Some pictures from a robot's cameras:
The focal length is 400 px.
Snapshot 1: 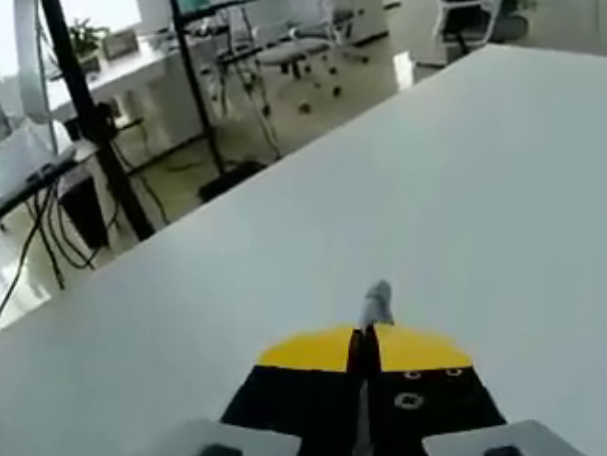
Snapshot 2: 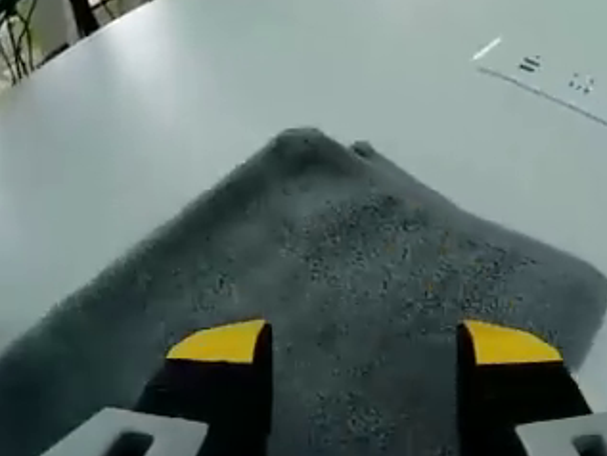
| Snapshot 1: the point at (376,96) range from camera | 2.64 m |
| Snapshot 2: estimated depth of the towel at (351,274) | 0.17 m |
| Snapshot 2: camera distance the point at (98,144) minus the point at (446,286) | 0.14 m |
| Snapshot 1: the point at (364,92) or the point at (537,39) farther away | The point at (364,92) |
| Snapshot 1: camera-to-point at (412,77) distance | 2.79 m |
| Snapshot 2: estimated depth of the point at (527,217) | 0.18 m |
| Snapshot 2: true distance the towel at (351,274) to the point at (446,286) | 0.04 m |
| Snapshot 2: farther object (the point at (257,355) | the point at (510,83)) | The point at (510,83) |
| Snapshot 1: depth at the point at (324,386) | 0.09 m |
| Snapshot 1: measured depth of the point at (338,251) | 0.38 m |
